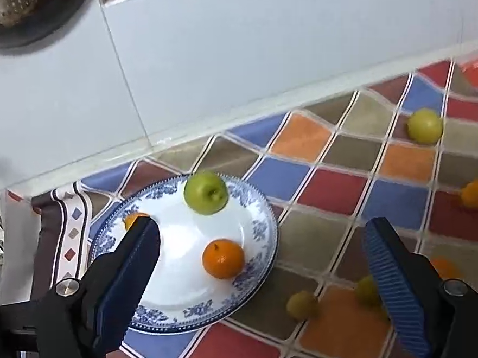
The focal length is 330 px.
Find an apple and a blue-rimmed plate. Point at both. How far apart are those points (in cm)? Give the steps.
Apple: pixel (205, 195), depth ≈ 35.9 cm
Blue-rimmed plate: pixel (182, 298), depth ≈ 29.0 cm
Offset across the image ≈ 9.3 cm
Depth offset = 35.9 - 29.0 = 6.9 cm
Total distance = sqrt(offset across the image^2 + depth offset^2) = sqrt(9.3^2 + 6.9^2) = 11.6 cm
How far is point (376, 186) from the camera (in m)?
0.377
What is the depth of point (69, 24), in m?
0.332
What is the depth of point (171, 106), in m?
0.432
